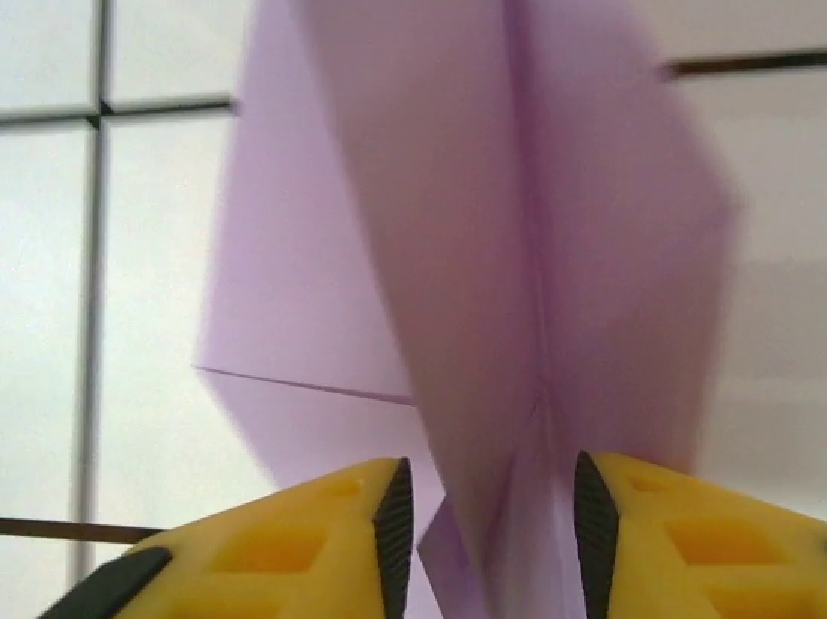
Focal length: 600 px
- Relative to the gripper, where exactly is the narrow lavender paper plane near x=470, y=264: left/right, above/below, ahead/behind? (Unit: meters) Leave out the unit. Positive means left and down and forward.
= (0.004, -0.020, 0.039)
